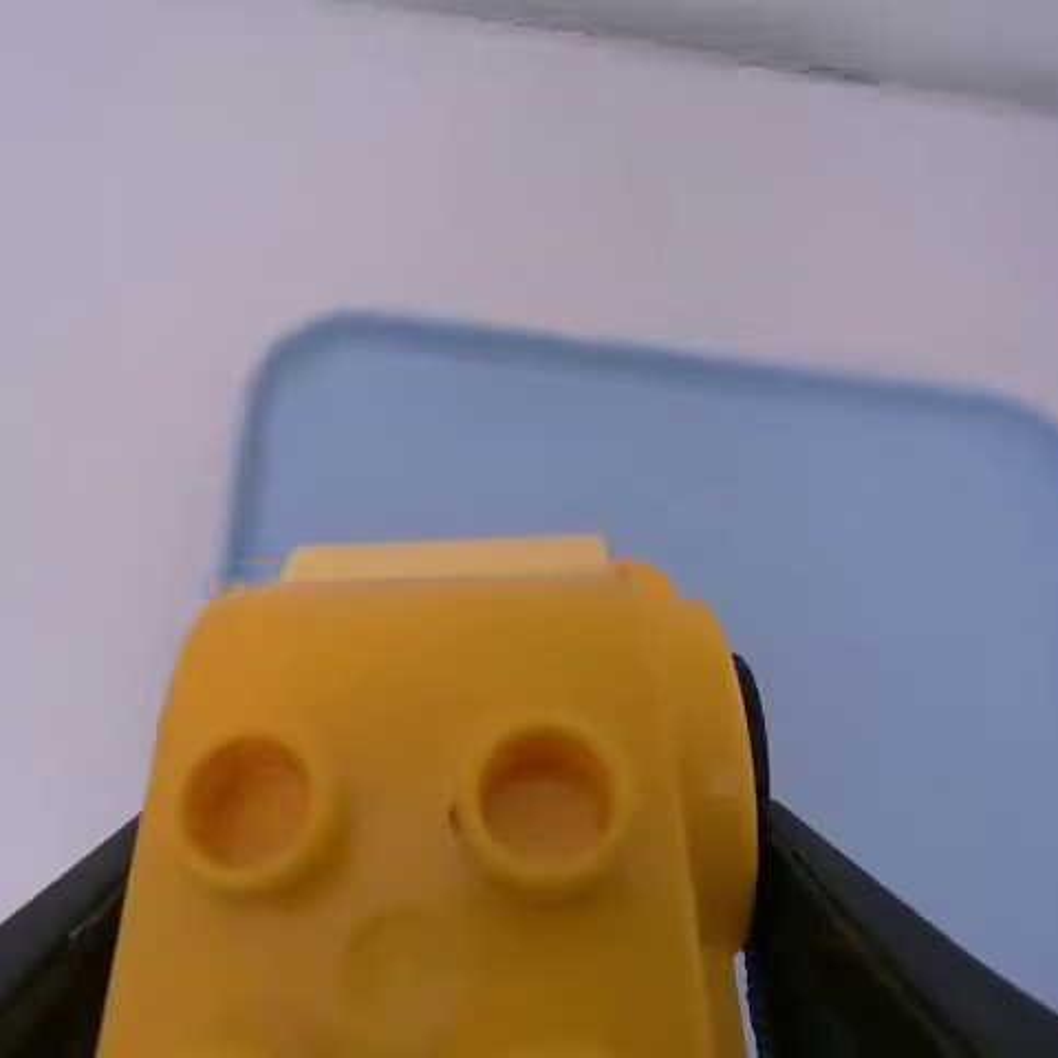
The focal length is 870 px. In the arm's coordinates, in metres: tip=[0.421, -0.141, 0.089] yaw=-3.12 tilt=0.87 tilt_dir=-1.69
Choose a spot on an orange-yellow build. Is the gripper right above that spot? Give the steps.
Orange-yellow build: at (393, 847)
Spot straight below the gripper: (465, 856)
Error right in the image ≈ -0.011 m
Error up in the image ≈ -0.001 m
Image right, in the arm's axes = (cos(yaw), sin(yaw)) = (cos(-3.12), sin(-3.12)) = (-1.000, -0.022)
Image up, in the arm's axes = (-sin(yaw), cos(yaw)) = (0.022, -1.000)
Move = error right × image right + error up × image up = -0.011 × (-1.000, -0.022) + (-0.001) × (0.022, -1.000) = (0.011, 0.001) m
Goal = tip + move = (0.421, -0.141) + (0.011, 0.001) = (0.432, -0.140) m
Length of the move = √(0.011² + 0.001²) = 0.011 m
Lined up (within 0.02 m)? 0.011 < 0.02, so yes
